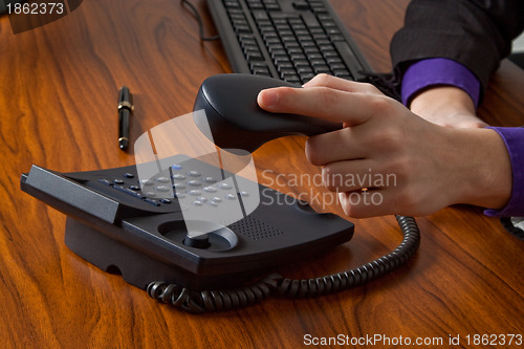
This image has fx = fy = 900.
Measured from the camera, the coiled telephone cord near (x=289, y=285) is 62.1 cm away.
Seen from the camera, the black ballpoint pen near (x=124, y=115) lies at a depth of 78.1 cm.
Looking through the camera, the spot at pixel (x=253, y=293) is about 61.0 cm away.
